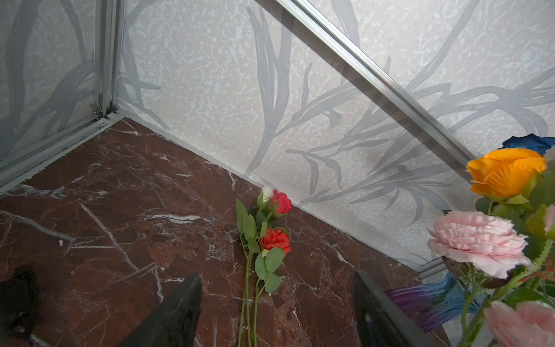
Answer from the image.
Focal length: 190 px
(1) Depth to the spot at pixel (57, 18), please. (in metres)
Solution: It's about 0.320 m away.
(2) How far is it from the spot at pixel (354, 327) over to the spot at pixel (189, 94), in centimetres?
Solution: Roughly 65.6 cm in a straight line.
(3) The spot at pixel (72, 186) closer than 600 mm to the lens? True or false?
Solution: true
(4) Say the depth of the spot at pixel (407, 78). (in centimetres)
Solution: The camera is 42.7 cm from the spot at pixel (407, 78).
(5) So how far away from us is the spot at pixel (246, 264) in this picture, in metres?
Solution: 0.401 m from the camera.
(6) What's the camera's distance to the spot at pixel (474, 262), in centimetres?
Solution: Around 18.1 cm.
